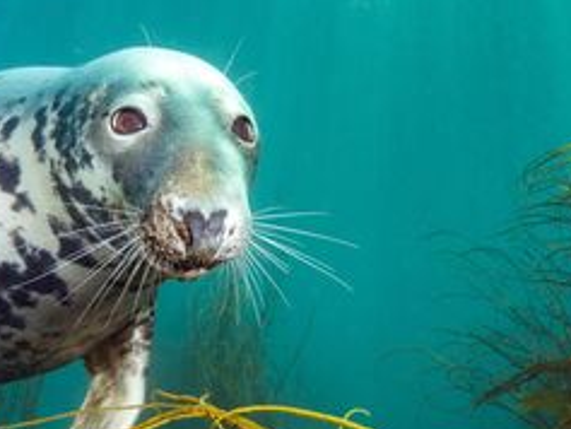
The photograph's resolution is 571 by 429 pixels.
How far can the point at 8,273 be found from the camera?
2635 millimetres

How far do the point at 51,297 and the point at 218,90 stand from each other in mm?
919

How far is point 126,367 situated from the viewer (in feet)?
10.4

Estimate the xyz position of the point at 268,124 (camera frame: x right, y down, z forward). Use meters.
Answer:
(-1.43, -6.70, 59.01)

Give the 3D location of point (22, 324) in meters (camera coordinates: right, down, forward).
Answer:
(-0.93, 0.39, 2.69)

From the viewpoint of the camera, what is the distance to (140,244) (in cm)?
229

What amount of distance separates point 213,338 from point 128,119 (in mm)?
5034

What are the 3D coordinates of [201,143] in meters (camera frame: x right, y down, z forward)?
(-0.25, -0.21, 2.31)

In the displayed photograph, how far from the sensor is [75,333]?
2.88 m

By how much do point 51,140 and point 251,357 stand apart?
494 cm

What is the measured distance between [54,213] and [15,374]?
729mm

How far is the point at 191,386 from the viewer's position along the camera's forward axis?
812 cm

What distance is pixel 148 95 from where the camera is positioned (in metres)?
2.51

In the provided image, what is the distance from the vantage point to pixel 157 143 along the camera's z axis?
2359 millimetres

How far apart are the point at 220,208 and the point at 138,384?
4.50ft

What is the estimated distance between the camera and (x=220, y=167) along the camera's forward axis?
2.24 metres

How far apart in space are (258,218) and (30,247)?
80cm

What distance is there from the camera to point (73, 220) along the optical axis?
103 inches
